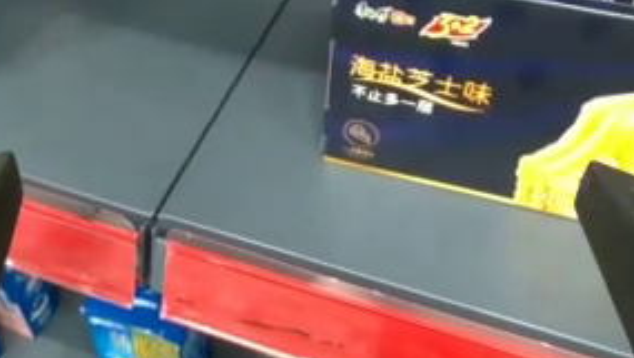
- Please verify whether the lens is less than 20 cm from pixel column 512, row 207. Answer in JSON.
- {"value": false}
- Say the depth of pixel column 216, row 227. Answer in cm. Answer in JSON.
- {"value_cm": 34.0}
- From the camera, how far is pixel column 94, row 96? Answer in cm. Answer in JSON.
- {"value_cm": 39.4}
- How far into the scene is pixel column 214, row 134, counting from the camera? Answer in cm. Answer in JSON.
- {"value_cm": 38.0}
